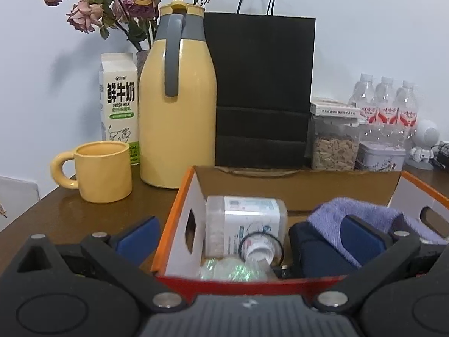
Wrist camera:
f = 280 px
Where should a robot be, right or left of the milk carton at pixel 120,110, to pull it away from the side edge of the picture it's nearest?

Right

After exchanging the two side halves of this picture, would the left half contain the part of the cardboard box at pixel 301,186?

Yes

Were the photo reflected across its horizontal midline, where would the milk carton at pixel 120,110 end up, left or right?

Left

